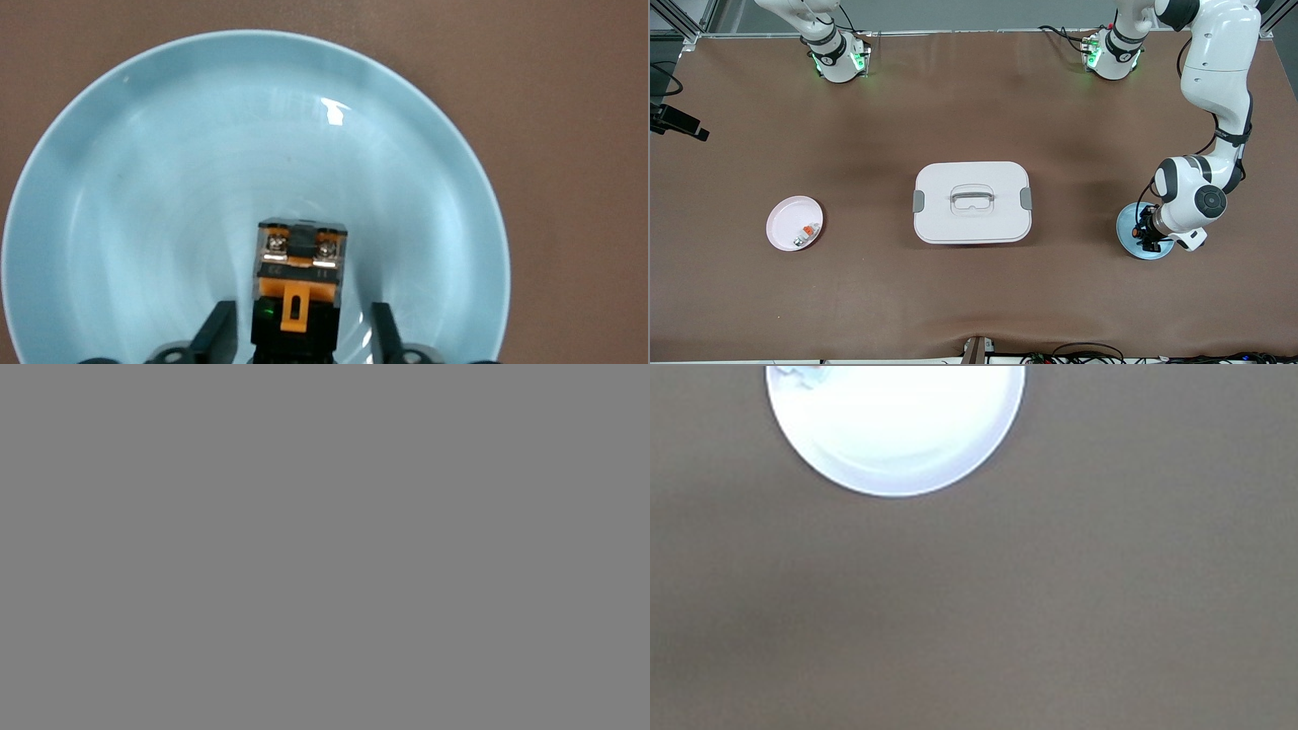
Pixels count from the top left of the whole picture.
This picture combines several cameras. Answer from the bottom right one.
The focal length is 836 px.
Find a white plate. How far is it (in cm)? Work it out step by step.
Position in the image: (924, 412)
Endpoints: (767, 366), (1025, 366)
Apparent size = 1025 - 767 = 258 px
True size ≈ 18.6 cm
Depth = focal length · true size / apparent size = 836 · 18.6 / 258 = 60.3 cm
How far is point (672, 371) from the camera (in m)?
0.620
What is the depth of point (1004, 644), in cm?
64.9
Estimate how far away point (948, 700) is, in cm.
66.0
